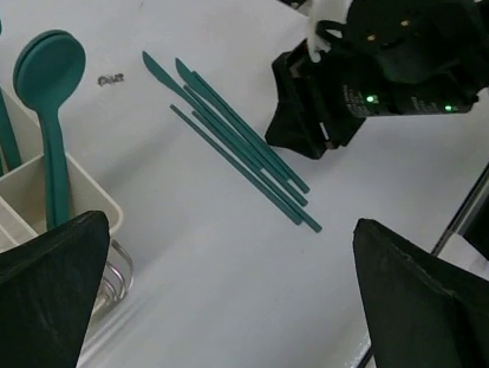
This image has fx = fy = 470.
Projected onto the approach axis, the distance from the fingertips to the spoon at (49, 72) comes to 0.110 meters.
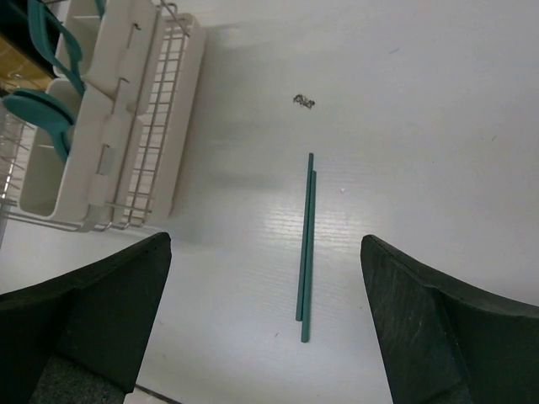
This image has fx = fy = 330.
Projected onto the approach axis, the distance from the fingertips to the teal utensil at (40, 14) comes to 0.173 meters.
